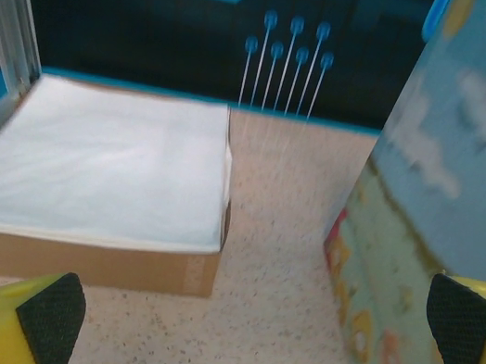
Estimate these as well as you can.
### How far the fingers are from the shallow cardboard box at [93, 264] in cm? Leave out the unit.
21.0

